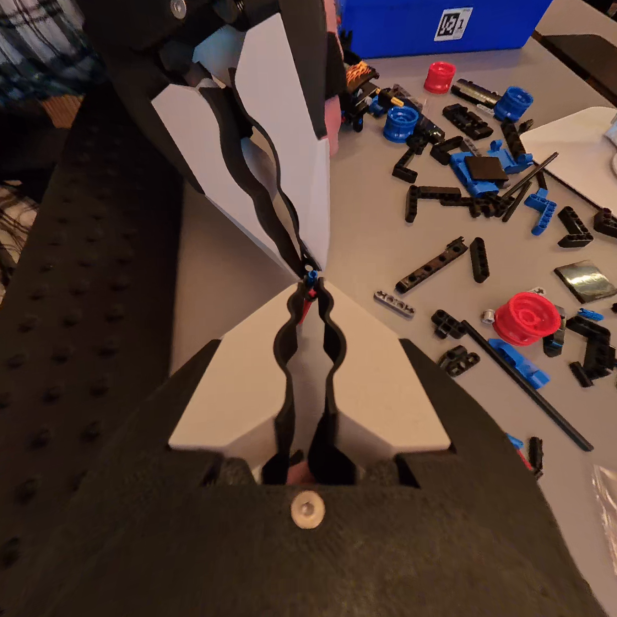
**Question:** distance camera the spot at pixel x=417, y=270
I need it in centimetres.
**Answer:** ~20.8 centimetres.

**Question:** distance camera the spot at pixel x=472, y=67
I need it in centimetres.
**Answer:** ~38.3 centimetres.

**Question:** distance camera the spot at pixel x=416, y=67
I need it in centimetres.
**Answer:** ~37.8 centimetres.

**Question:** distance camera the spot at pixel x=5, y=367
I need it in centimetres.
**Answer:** ~15.4 centimetres.

